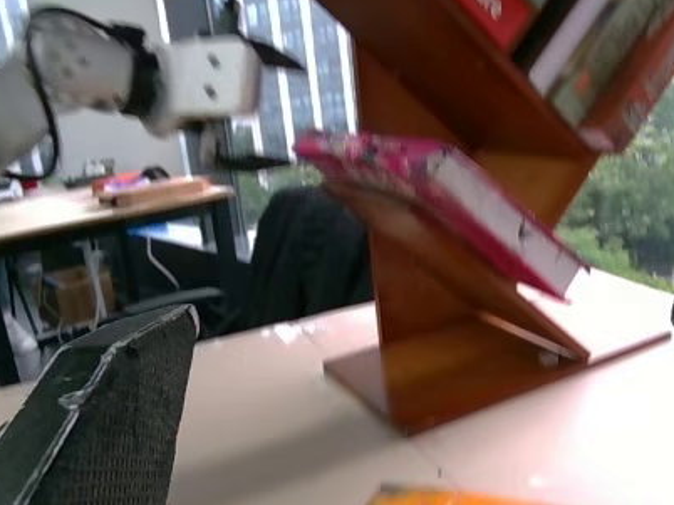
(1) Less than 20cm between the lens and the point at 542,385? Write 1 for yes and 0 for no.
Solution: 0
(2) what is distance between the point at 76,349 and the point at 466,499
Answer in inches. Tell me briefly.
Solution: The real-world distance between the point at 76,349 and the point at 466,499 is approximately 13in.
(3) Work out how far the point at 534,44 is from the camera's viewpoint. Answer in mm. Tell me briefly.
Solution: The point at 534,44 lies at roughly 469mm from the camera.
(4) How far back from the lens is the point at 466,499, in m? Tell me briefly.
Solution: The distance from the camera to the point at 466,499 is 0.36m.
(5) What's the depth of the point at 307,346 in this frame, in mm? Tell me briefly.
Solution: Seen from the camera, the point at 307,346 lies at a depth of 673mm.
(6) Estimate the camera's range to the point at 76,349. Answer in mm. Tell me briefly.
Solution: The range from the camera to the point at 76,349 is 78mm.
